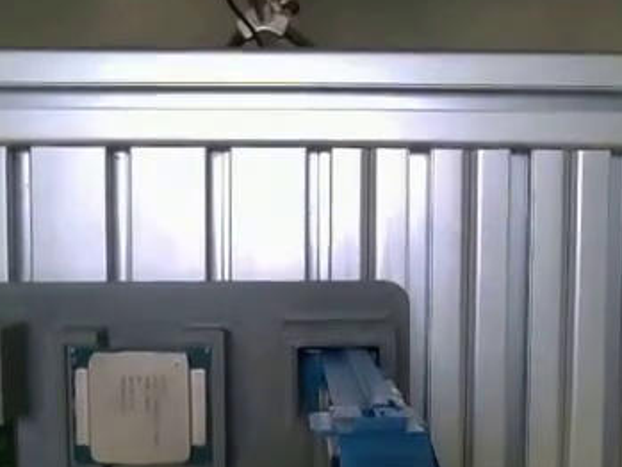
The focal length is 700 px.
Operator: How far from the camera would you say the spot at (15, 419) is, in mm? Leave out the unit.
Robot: 267
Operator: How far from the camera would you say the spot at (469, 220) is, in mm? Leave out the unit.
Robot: 279
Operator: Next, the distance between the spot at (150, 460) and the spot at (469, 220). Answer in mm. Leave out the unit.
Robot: 153
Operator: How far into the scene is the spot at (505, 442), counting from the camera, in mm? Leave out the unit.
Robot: 275
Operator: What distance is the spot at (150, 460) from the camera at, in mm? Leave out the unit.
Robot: 256
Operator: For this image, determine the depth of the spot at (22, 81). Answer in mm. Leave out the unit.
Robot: 279
